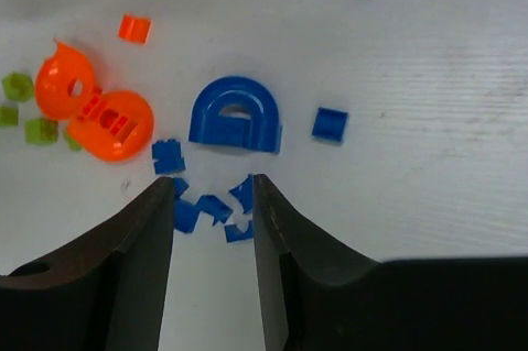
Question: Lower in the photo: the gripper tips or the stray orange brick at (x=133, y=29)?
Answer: The gripper tips

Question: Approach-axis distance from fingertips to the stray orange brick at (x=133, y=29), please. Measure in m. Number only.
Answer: 0.148

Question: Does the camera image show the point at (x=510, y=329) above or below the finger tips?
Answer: Below

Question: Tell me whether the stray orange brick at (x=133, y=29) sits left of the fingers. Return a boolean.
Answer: True

